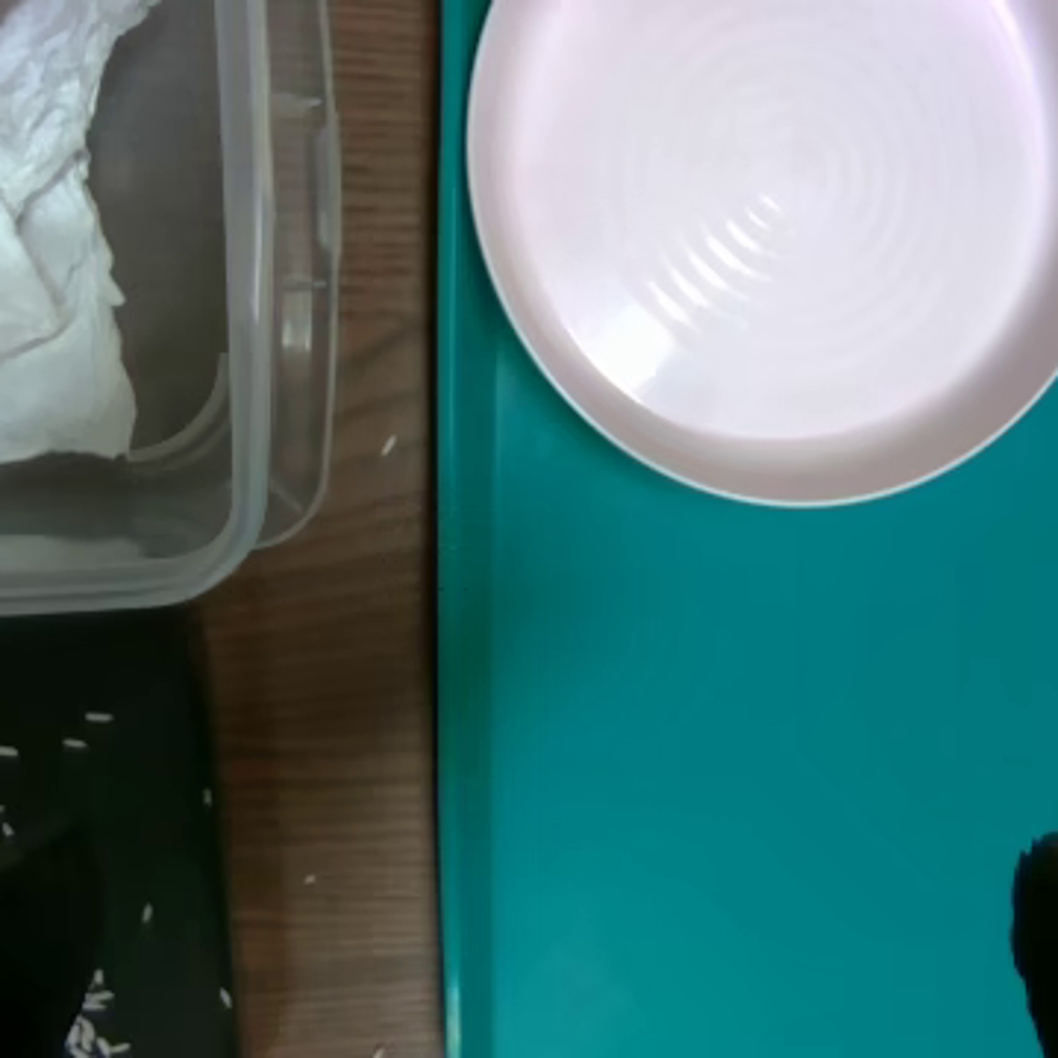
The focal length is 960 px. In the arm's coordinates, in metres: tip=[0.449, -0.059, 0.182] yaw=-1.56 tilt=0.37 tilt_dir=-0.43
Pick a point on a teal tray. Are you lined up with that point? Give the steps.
Teal tray: pixel (786, 706)
Going straight down, the gripper lands at: (455, 573)
Gap right in the image ≈ 0.104 m
Gap up in the image ≈ -0.044 m
Image right, in the arm's axes = (cos(yaw), sin(yaw)) = (cos(-1.56), sin(-1.56)) = (0.011, -1.000)
Image up, in the arm's axes = (-sin(yaw), cos(yaw)) = (1.000, 0.011)
Move = gap right * image right + gap up * image up = 0.104 * (0.011, -1.000) + (-0.044) * (1.000, 0.011) = (-0.043, -0.104) m
New position = tip + move = (0.449, -0.059) + (-0.043, -0.104) = (0.406, -0.163) m
Distance to move = sqrt((-0.043)^2 + (-0.104)^2) = 0.113 m
Lined up (within 0.02 m)? 0.113 >= 0.02, so no
